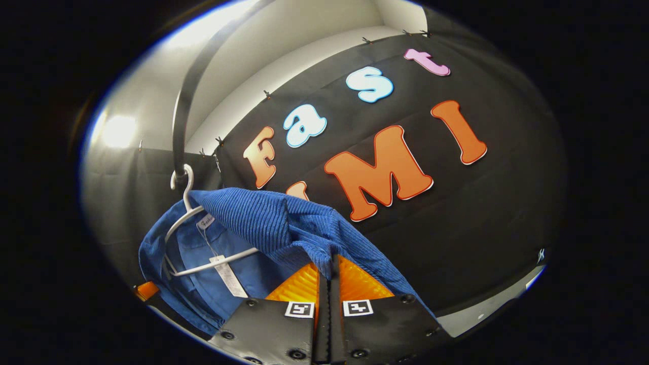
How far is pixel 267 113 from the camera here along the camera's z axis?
96.2 centimetres

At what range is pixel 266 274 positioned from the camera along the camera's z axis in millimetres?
188

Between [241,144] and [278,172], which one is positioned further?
[241,144]

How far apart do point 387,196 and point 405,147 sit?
0.25m

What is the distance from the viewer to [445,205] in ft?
1.79

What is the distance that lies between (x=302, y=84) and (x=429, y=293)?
1616mm

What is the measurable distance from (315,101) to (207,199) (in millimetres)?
870

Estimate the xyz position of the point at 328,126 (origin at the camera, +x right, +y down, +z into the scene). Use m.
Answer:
(0.013, -0.344, 0.769)

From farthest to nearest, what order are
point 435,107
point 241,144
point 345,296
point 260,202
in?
point 241,144 > point 435,107 > point 260,202 > point 345,296

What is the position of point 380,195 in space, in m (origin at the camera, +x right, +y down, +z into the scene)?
(0.231, 0.042, 0.663)

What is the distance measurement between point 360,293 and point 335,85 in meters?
0.98

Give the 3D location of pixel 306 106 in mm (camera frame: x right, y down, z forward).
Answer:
(-114, -526, 834)

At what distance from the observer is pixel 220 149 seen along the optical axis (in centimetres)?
112.3

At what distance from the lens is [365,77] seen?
654 millimetres

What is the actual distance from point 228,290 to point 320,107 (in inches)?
36.76

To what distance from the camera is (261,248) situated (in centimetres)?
13.9

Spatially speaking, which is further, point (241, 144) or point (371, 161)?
point (241, 144)

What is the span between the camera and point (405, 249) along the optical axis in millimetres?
625

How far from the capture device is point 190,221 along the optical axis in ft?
0.64

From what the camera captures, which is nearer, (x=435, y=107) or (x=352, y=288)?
(x=352, y=288)

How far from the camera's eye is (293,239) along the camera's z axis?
143 millimetres

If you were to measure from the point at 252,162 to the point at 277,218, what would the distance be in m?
0.94

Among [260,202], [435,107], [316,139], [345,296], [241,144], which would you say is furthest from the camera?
[241,144]
